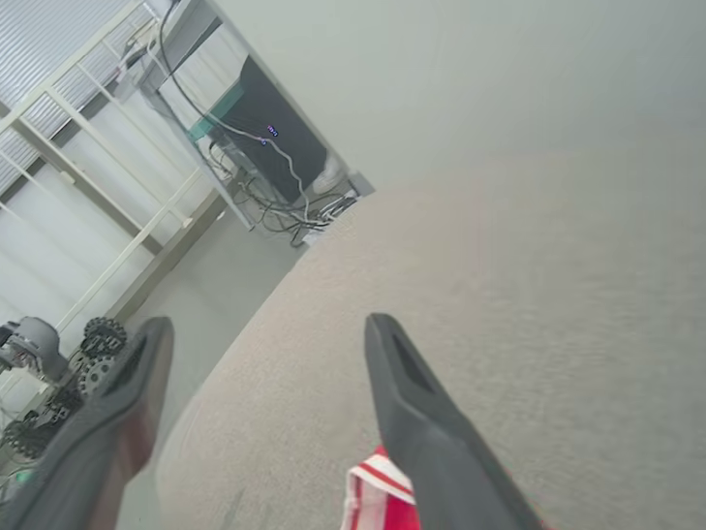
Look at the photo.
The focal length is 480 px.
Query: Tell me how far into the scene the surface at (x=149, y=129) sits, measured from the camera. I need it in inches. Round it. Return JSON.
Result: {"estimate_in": 81}
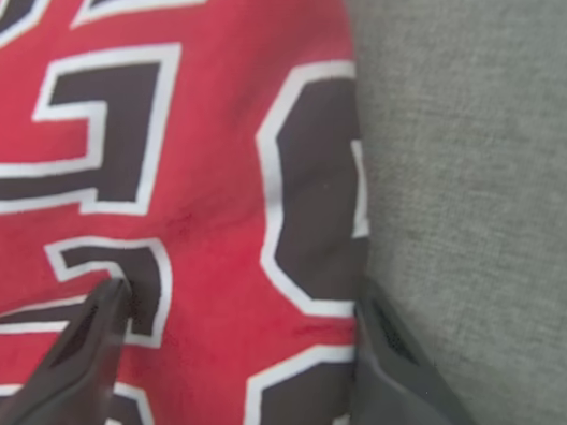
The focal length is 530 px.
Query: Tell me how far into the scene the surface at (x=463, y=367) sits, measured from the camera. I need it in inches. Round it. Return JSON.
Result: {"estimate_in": 3}
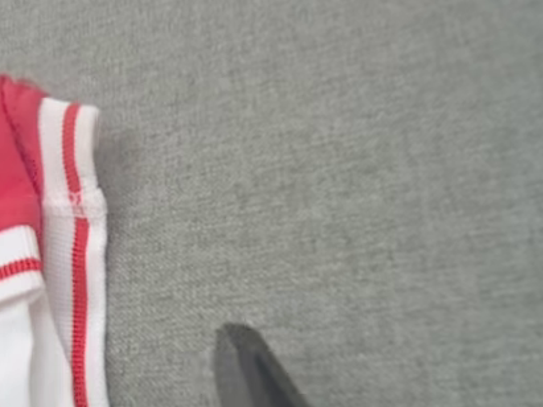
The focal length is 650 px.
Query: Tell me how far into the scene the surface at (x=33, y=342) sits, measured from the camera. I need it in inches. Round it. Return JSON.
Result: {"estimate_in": 5}
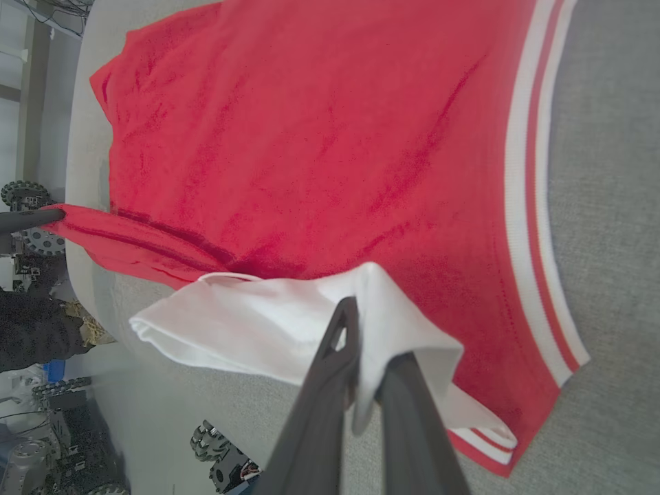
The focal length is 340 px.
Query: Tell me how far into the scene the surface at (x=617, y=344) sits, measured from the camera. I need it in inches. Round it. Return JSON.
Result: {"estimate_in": 4}
